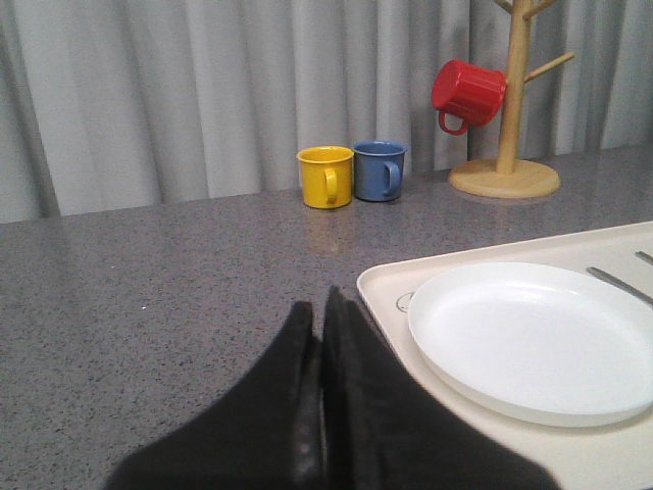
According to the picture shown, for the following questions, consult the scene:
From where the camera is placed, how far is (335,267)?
522 millimetres

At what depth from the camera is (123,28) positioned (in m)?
0.63

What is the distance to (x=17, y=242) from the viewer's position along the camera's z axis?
618 mm

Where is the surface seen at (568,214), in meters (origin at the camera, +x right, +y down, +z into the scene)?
(0.298, -0.009, 0.623)

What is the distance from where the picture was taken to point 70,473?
0.979ft

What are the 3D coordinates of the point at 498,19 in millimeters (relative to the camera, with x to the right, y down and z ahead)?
(256, -303, 756)

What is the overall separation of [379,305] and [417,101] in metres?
0.43

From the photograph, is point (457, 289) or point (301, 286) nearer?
point (457, 289)

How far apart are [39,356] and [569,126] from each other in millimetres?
798

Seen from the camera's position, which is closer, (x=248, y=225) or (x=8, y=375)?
(x=8, y=375)

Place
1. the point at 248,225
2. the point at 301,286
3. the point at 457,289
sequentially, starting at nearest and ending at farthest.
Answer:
the point at 457,289, the point at 301,286, the point at 248,225

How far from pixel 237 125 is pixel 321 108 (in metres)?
0.12

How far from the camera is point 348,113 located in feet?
2.46

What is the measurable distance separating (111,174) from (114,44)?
0.17 m

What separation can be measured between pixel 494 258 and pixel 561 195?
0.24 m

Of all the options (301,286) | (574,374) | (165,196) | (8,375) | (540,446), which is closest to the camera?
(540,446)

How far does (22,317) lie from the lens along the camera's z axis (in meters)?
0.46

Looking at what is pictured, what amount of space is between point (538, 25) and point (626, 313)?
0.53 m

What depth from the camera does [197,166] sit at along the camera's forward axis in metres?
0.72

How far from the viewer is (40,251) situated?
23.23 inches

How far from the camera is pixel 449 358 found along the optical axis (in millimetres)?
374

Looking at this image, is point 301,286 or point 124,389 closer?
point 124,389

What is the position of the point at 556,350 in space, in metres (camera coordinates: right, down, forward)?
(0.171, 0.096, 0.377)
